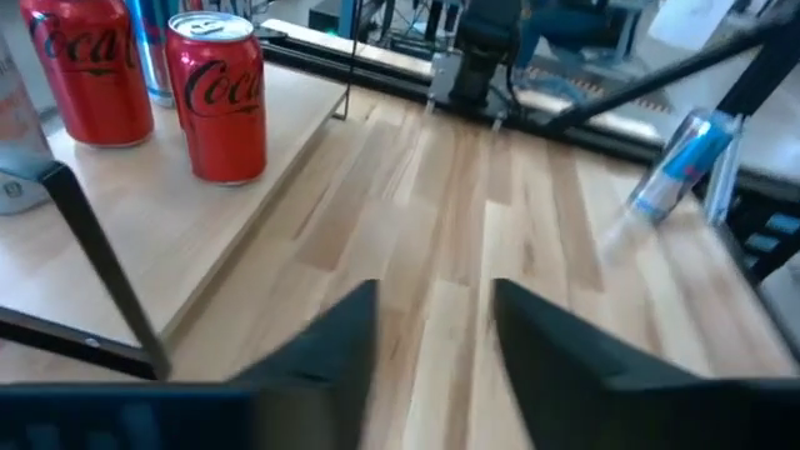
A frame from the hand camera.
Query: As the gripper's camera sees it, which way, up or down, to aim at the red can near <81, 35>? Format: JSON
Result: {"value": "up"}
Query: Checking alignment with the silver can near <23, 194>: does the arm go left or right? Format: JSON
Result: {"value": "left"}
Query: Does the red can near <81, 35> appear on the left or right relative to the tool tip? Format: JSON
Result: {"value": "left"}
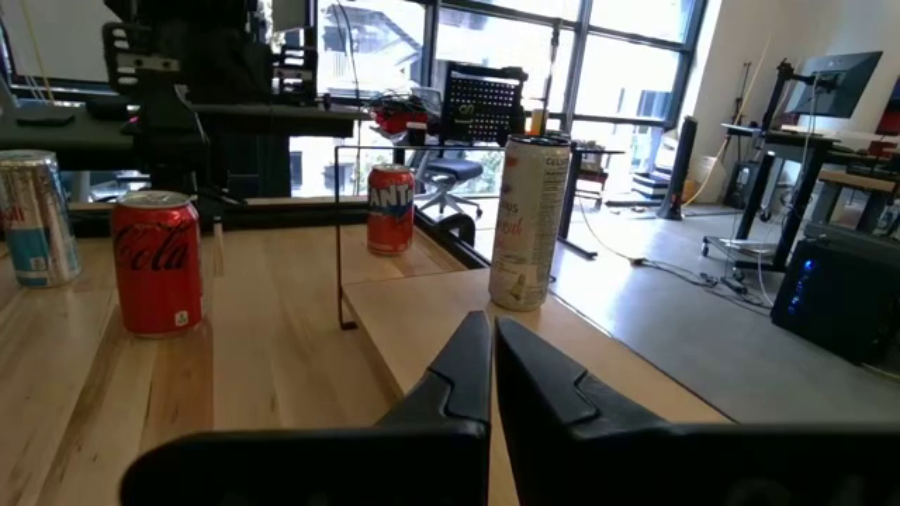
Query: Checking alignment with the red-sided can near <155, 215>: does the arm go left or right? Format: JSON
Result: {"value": "left"}
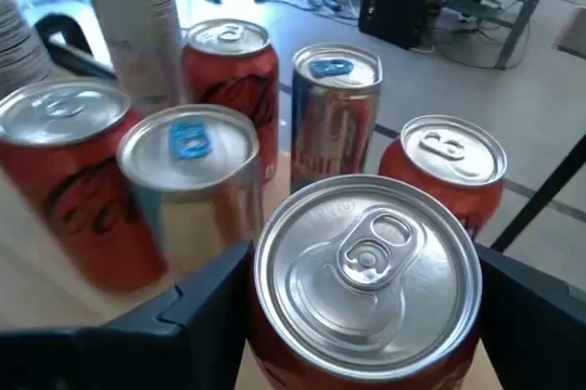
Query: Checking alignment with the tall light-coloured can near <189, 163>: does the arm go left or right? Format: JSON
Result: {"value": "left"}
